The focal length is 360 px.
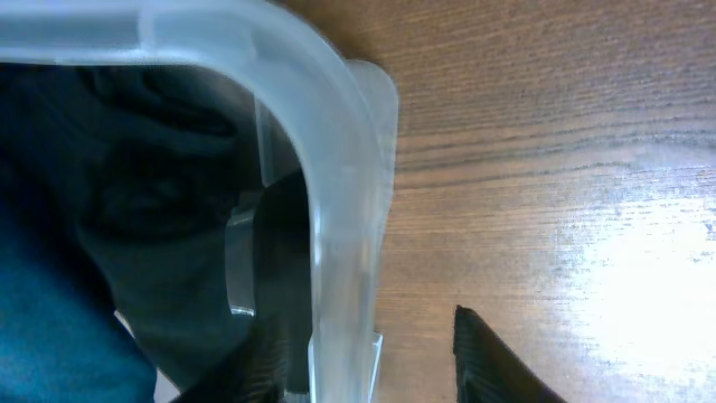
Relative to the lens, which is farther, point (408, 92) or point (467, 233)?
point (467, 233)

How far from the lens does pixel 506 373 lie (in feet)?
0.206

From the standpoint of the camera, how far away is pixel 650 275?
181mm

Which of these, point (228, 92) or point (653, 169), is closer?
point (653, 169)

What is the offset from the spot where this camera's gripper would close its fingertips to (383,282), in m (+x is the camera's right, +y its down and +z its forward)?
(0.018, 0.017, 0.133)

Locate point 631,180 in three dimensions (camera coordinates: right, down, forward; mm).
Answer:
(128, -9, 166)

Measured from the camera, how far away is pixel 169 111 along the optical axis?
8.14 inches

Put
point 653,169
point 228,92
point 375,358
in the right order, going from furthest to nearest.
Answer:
point 375,358 → point 228,92 → point 653,169

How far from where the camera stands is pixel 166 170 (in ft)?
0.706

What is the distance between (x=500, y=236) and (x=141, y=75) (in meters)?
0.218

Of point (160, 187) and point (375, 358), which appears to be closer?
point (160, 187)

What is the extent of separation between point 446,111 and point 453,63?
0.022 meters

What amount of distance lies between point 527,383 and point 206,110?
0.199 m

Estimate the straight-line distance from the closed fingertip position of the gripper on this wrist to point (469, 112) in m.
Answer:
0.123

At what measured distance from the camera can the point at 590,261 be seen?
0.186 metres

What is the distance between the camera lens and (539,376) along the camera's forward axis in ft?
0.734

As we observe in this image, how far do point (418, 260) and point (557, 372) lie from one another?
0.110 metres

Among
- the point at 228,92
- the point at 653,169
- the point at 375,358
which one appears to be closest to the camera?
the point at 653,169

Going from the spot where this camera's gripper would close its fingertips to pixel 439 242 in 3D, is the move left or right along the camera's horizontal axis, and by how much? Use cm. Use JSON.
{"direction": "right", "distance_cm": 4.8}

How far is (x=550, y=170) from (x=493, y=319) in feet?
0.315

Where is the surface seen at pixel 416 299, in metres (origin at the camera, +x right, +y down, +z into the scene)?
(0.038, 0.062, 0.226)

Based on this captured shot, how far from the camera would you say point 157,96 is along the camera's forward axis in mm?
205

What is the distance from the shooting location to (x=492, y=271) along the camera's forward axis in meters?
0.204

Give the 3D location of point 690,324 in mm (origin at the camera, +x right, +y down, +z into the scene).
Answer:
(172, 63, 185)

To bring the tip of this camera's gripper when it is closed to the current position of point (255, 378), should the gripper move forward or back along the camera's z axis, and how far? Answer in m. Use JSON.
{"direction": "back", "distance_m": 0.025}

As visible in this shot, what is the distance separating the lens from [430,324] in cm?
23.1

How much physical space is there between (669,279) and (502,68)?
13.4 centimetres
